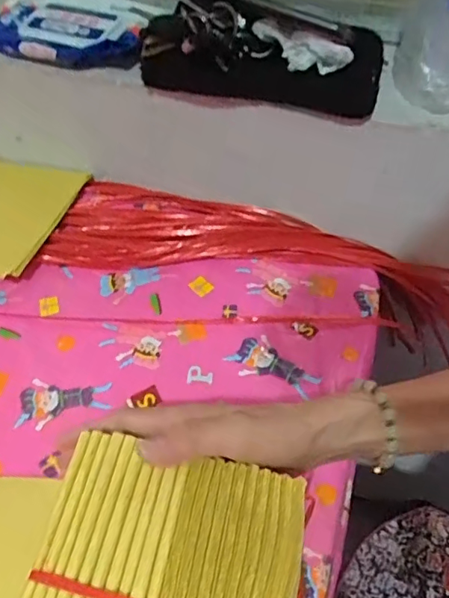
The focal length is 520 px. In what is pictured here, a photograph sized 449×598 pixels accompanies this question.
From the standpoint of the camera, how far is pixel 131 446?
0.943 feet

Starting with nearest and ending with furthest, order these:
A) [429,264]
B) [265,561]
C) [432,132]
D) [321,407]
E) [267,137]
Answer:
1. [265,561]
2. [321,407]
3. [432,132]
4. [267,137]
5. [429,264]

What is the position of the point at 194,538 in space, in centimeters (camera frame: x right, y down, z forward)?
(-1.5, 12.1, 25.6)

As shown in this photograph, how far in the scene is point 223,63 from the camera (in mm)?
456

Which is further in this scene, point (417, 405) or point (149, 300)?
point (149, 300)

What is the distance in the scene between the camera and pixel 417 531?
51.6 centimetres

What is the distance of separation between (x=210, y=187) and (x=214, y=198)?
0.050 feet

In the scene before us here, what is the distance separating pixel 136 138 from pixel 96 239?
11.0 centimetres

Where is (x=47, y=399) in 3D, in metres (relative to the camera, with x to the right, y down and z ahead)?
(-0.152, 0.086, 0.436)

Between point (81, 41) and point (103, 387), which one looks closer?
point (103, 387)

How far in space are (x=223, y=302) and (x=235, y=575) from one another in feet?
0.925

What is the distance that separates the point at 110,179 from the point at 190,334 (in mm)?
224

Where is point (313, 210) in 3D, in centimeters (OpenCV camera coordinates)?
(8.9, -8.9, 53.6)

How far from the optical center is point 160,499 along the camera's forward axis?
0.269m

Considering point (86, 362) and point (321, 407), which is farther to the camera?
point (86, 362)

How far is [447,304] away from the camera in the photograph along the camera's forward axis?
0.555 m

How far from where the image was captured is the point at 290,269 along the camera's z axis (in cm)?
51.4

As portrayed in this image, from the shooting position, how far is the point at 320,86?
446mm

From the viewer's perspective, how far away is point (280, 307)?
0.493 m

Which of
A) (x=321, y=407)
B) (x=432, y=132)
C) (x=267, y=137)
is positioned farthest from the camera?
(x=267, y=137)

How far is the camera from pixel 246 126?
1.574ft

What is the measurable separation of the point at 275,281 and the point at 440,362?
23.2 cm

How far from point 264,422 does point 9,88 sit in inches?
17.77
